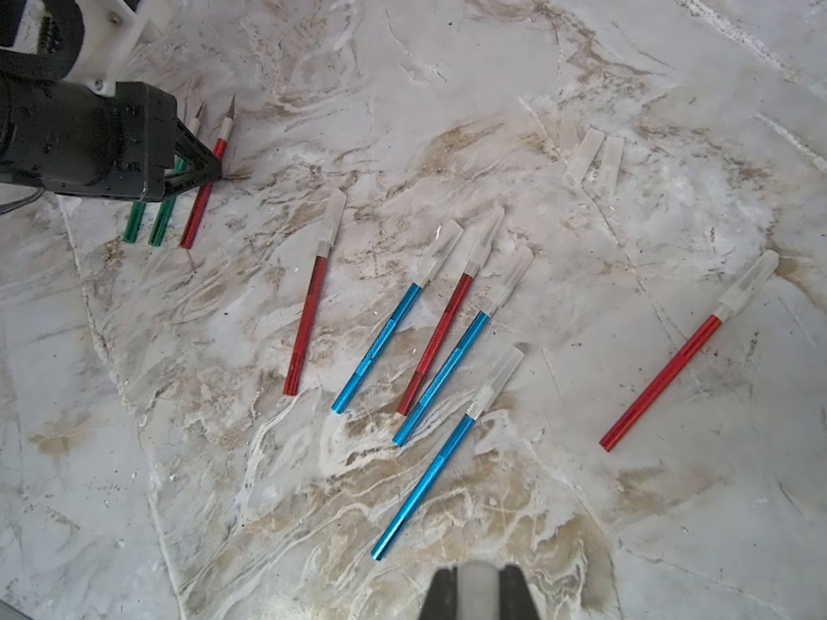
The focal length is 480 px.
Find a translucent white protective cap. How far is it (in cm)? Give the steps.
Pixel: (740, 291)
Edges: (715, 316), (778, 254)
Size in pixels = sqrt((778 - 715)^2 + (316 - 254)^2) = 88 px
Actual size: about 4.8 cm
Distance = focal length * actual size / size in pixels = 480 * 4.8 / 88 = 26.2 cm
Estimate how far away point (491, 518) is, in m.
0.27
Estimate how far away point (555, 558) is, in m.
0.26
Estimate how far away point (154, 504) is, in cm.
32.8
